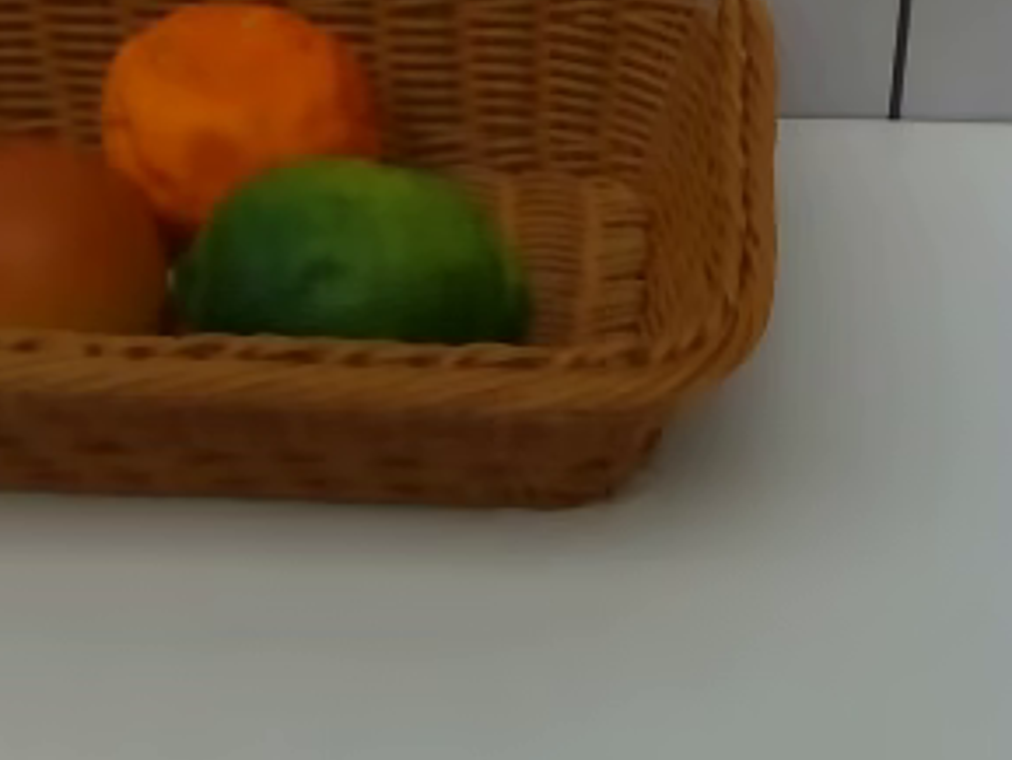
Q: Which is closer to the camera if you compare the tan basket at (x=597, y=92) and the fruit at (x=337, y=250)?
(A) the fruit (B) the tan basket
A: (A) the fruit
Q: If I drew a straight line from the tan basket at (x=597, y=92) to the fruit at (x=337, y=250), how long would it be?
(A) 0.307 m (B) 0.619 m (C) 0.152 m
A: (C) 0.152 m
